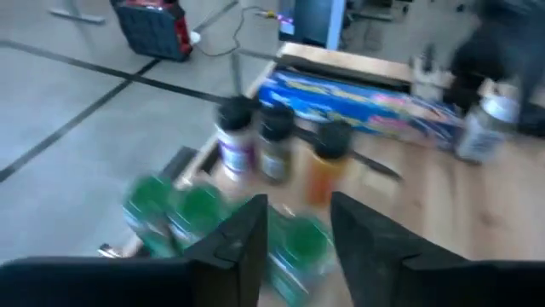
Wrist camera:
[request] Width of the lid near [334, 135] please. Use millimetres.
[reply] 35 millimeters
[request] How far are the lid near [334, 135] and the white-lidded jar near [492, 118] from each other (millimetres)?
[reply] 266 millimeters
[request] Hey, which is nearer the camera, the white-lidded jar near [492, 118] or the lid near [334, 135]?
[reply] the lid
